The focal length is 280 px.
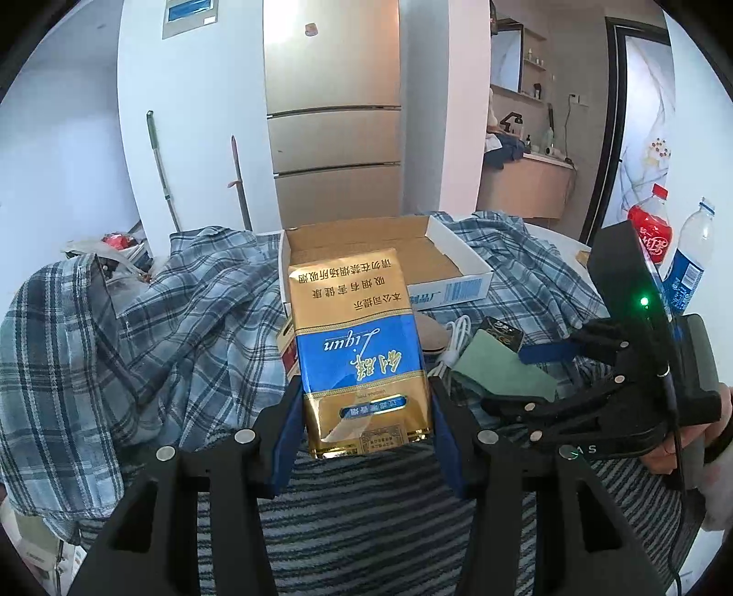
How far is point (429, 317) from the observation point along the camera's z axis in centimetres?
28.6

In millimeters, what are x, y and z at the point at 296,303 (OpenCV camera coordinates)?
(-30, -2, 117)

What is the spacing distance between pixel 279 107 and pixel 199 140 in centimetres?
70.1

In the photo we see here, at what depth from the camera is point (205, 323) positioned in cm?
26.6

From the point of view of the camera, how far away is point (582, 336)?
0.583 ft

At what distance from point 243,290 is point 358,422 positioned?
0.27 metres

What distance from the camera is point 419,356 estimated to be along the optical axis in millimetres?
111

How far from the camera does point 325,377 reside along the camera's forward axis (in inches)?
4.19

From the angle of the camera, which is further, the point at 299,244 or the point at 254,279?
the point at 299,244

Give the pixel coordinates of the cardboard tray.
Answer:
[463, 270]

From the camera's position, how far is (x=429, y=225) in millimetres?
446

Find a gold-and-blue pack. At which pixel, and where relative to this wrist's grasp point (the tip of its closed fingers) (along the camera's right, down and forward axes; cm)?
(359,348), offset (-0.2, -1.9, -2.0)

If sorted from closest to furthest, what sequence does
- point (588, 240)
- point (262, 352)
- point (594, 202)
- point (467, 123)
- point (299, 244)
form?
point (262, 352) < point (299, 244) < point (467, 123) < point (594, 202) < point (588, 240)

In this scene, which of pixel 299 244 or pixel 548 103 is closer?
pixel 299 244

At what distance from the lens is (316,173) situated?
1013mm

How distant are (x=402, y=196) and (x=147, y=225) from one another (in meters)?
1.68

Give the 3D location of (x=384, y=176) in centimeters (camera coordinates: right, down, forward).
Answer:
(7.5, -55.7, 108.7)

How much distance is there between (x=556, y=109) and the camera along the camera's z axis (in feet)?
4.35
